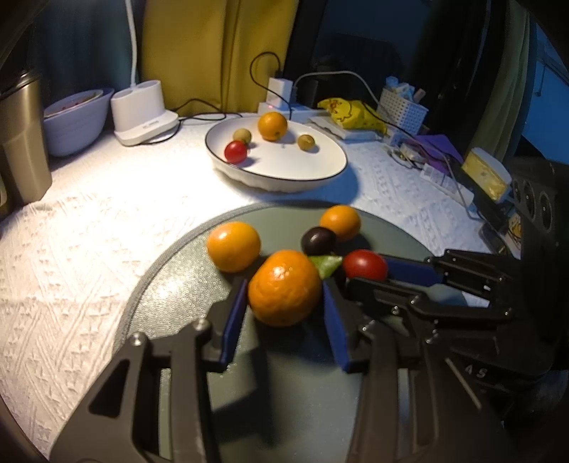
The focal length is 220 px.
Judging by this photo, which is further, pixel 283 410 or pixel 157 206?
pixel 157 206

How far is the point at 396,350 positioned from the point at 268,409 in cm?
8.3

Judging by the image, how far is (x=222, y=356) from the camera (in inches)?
2.60

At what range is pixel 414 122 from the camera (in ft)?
1.378

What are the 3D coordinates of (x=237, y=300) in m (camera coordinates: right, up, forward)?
(-0.021, -0.033, 0.098)

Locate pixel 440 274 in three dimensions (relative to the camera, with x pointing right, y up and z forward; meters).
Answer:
(0.116, -0.033, 0.127)

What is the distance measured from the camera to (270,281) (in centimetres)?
10.6

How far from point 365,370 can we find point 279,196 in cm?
18.6

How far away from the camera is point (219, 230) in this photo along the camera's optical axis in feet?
0.454

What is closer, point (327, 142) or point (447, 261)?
point (447, 261)

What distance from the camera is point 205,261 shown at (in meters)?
0.152

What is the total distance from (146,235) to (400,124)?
53.8 centimetres

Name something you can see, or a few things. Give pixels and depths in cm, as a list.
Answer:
- mandarin (285, 287): 10.4 cm

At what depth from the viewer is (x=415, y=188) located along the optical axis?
310 millimetres

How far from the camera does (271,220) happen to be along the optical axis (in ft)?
0.644

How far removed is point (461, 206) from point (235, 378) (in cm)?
44.9

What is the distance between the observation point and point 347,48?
0.412 meters
